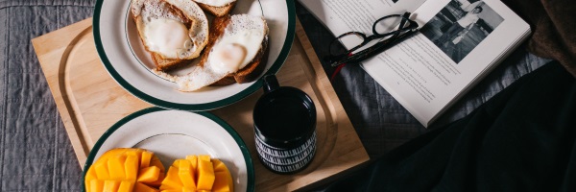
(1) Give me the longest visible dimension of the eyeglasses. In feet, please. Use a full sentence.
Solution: Physically, the eyeglasses is about 0.4 feet in length.
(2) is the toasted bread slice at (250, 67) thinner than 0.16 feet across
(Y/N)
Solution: N
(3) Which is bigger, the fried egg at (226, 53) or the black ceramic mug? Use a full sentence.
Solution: Out of the black ceramic mug and the fried egg at (226, 53), the one that is bigger in person is the fried egg.
